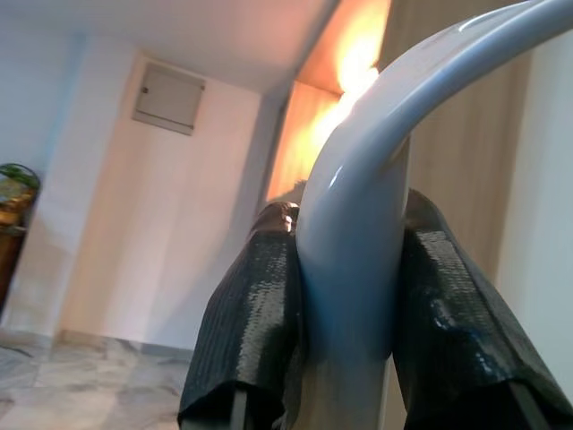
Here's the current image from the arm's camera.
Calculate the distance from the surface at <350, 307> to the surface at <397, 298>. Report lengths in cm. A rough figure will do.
1 cm
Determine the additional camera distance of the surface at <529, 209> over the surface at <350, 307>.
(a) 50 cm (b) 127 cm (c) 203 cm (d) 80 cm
d
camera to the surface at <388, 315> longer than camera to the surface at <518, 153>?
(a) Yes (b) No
b
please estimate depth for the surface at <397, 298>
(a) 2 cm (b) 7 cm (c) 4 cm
b
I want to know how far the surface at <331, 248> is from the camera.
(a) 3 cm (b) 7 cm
b
